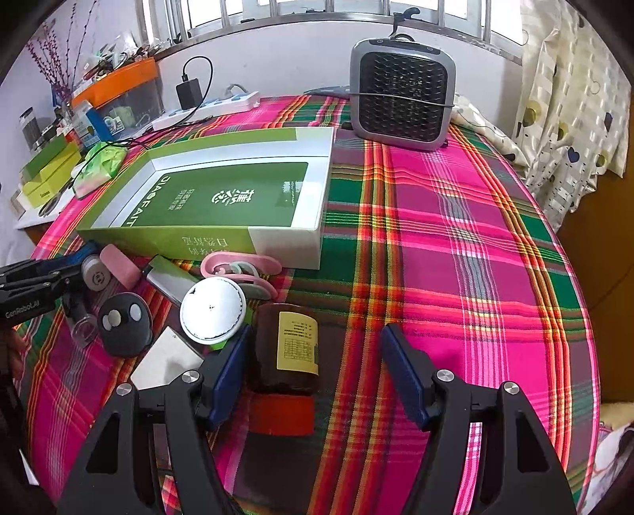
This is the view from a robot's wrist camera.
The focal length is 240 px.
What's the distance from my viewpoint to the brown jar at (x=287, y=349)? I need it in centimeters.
9.2

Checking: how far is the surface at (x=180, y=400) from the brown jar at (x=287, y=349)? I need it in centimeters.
4.6

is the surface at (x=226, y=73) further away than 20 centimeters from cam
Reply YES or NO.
YES

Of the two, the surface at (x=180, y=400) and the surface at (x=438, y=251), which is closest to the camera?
surface at (x=180, y=400)

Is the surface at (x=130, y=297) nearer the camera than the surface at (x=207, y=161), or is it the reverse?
surface at (x=130, y=297)

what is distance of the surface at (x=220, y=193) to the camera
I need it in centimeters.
20.6

